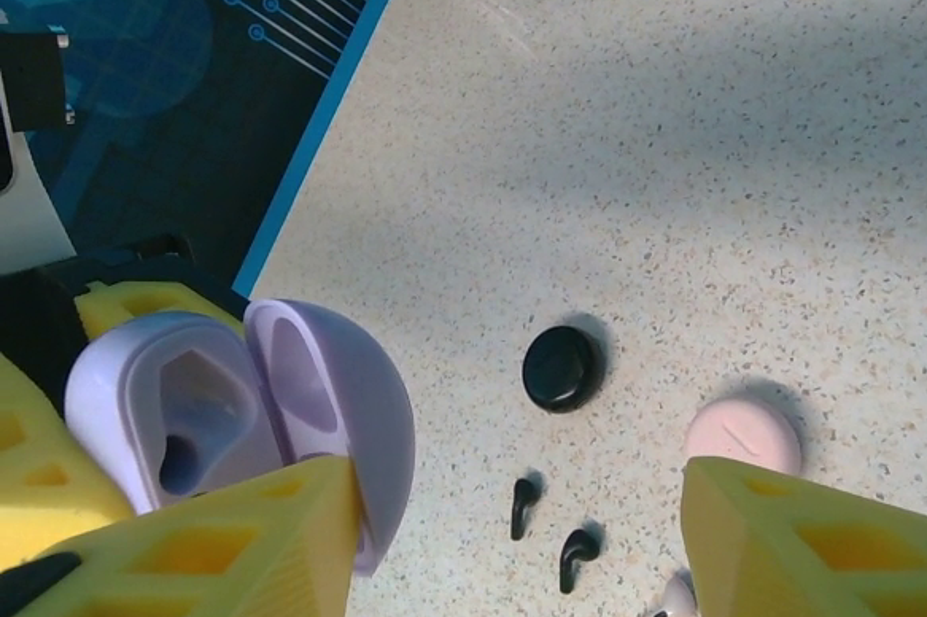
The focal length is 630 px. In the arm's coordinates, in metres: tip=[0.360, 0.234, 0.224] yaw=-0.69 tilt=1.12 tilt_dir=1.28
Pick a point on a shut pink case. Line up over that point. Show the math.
Shut pink case: at (743, 434)
Spot straight below the gripper: (868, 559)
Gap right in the image ≈ -0.032 m
Gap up in the image ≈ 0.049 m
Image right, in the arm's axes = (cos(yaw), sin(yaw)) = (cos(-0.69), sin(-0.69)) = (0.771, -0.637)
Image up, in the arm's axes = (-sin(yaw), cos(yaw)) = (0.637, 0.771)
Move = gap right * image right + gap up * image up = -0.032 * (0.771, -0.637) + 0.049 * (0.637, 0.771) = (0.007, 0.058) m
Goal = tip + move = (0.360, 0.234) + (0.007, 0.058) = (0.367, 0.292) m
Length of the move = sqrt(0.007^2 + 0.058^2) = 0.058 m
Lined up before the move (within 0.02 m)? 0.058 >= 0.02, so no
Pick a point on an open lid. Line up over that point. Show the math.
Open lid: at (342, 411)
Spot straight below the gripper: (868, 559)
Gap right in the image ≈ -0.013 m
Gap up in the image ≈ 0.009 m
Image right, in the arm's axes = (cos(yaw), sin(yaw)) = (cos(-0.69), sin(-0.69)) = (0.771, -0.637)
Image up, in the arm's axes = (-sin(yaw), cos(yaw)) = (0.637, 0.771)
Move = gap right * image right + gap up * image up = -0.013 * (0.771, -0.637) + 0.009 * (0.637, 0.771) = (-0.004, 0.015) m
Goal = tip + move = (0.360, 0.234) + (-0.004, 0.015) = (0.356, 0.249) m
Length of the move = sqrt((-0.004)^2 + 0.015^2) = 0.016 m
Lined up before the move (within 0.02 m)? 0.016 < 0.02, so yes
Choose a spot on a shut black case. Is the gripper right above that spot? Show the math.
Shut black case: at (560, 369)
Spot straight below the gripper: (868, 559)
Gap right in the image ≈ -0.125 m
Gap up in the image ≈ 0.099 m
Image right, in the arm's axes = (cos(yaw), sin(yaw)) = (cos(-0.69), sin(-0.69)) = (0.771, -0.637)
Image up, in the arm's axes = (-sin(yaw), cos(yaw)) = (0.637, 0.771)
Move = gap right * image right + gap up * image up = -0.125 * (0.771, -0.637) + 0.099 * (0.637, 0.771) = (-0.033, 0.156) m
Goal = tip + move = (0.360, 0.234) + (-0.033, 0.156) = (0.327, 0.390) m
Length of the move = sqrt((-0.033)^2 + 0.156^2) = 0.159 m
Lined up (within 0.02 m)? 0.159 >= 0.02, so no
